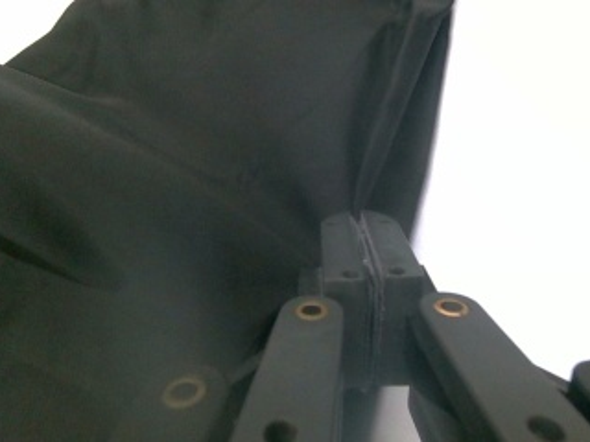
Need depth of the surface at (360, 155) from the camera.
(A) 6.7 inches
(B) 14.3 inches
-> A
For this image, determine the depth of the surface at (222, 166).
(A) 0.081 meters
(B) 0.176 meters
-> B
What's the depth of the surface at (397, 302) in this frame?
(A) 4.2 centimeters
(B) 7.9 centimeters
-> B
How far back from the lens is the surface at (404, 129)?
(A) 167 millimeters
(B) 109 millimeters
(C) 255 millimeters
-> A
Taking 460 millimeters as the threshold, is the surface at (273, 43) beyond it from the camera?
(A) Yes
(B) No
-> B
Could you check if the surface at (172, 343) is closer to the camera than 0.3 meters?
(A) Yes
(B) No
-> A
